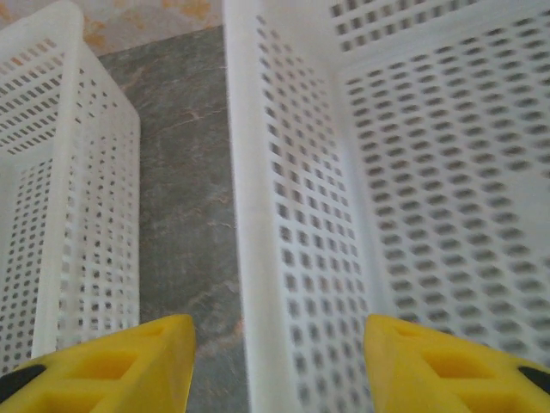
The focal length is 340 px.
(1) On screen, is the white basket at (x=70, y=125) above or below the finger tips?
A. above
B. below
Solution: A. above
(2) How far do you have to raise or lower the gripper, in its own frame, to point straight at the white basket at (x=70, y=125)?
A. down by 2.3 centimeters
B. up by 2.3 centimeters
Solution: B. up by 2.3 centimeters
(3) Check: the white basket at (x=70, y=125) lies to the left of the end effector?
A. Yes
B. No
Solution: A. Yes
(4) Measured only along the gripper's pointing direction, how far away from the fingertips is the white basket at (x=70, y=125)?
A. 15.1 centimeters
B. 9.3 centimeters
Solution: A. 15.1 centimeters
